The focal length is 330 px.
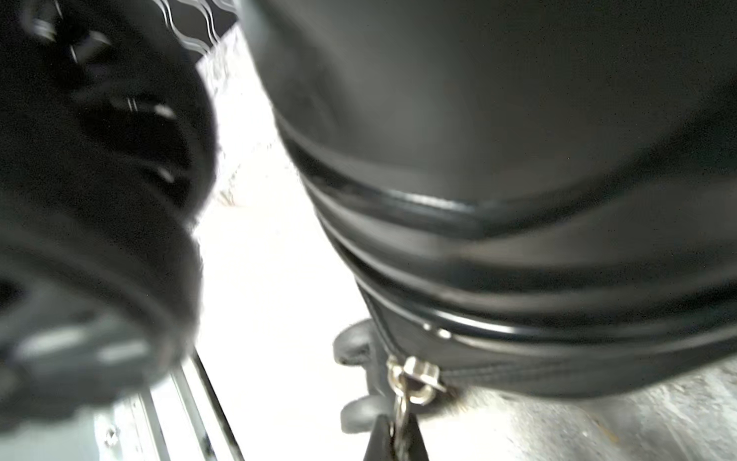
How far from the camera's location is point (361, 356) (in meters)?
0.184

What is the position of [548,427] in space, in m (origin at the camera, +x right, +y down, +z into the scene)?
(0.085, 0.086, 0.145)

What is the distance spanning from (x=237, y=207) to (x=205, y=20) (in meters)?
0.400

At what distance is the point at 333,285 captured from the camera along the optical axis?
9.45 inches

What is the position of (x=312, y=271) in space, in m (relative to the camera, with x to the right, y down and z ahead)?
(-0.041, 0.029, 0.255)

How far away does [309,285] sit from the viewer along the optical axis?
250 millimetres

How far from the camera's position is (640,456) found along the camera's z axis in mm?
126

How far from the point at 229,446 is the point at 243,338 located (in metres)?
0.066

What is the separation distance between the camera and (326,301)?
237 mm

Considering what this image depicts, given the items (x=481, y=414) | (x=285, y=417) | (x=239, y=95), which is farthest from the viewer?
(x=239, y=95)

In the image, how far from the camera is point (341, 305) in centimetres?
22.9

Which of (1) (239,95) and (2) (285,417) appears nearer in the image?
(2) (285,417)

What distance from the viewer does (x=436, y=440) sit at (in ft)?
0.540

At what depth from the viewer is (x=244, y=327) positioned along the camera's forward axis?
260 mm

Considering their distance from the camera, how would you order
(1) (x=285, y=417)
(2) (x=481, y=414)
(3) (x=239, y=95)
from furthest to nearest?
1. (3) (x=239, y=95)
2. (1) (x=285, y=417)
3. (2) (x=481, y=414)

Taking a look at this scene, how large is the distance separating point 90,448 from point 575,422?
13.60 inches

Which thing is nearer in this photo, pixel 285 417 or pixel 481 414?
pixel 481 414

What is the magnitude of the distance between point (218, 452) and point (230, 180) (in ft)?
0.754

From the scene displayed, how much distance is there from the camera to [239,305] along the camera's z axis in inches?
10.76

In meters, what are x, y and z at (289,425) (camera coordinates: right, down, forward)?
(-0.048, 0.113, 0.207)

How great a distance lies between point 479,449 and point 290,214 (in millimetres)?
215

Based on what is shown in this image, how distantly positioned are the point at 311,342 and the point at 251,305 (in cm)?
6.8
